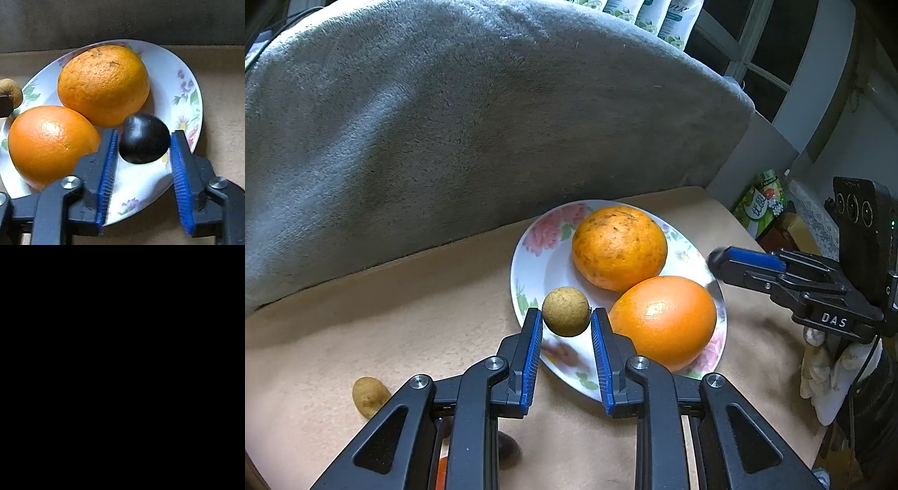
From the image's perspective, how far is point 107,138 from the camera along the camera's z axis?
11.4cm

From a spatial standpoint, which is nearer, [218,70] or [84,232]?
[84,232]

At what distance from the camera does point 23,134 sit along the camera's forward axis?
152mm

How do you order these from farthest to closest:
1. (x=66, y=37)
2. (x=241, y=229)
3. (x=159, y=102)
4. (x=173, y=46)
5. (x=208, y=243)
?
(x=66, y=37) > (x=173, y=46) > (x=159, y=102) > (x=208, y=243) > (x=241, y=229)

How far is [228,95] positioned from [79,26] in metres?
0.162

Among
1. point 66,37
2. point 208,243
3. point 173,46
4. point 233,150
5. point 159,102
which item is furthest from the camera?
point 66,37

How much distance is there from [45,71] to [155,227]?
184mm

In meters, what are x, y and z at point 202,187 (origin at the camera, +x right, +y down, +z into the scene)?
(0.027, 0.023, 0.079)

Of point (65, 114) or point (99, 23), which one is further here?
point (99, 23)

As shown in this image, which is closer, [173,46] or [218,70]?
[218,70]

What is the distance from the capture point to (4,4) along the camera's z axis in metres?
0.227

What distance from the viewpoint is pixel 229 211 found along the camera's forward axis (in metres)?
0.066

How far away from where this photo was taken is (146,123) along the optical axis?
0.121m

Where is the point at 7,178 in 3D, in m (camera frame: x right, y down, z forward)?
(-0.094, 0.050, 0.182)

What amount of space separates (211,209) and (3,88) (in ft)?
0.605

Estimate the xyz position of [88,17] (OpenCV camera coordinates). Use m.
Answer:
(-0.035, -0.103, 0.224)

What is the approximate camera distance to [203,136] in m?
0.178

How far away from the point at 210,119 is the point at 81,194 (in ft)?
0.433

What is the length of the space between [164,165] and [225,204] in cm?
8.7

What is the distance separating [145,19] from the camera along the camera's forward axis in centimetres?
20.9

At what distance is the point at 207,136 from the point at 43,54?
0.219 metres

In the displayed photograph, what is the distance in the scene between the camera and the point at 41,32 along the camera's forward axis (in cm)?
25.3

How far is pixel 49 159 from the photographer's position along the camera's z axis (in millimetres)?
140
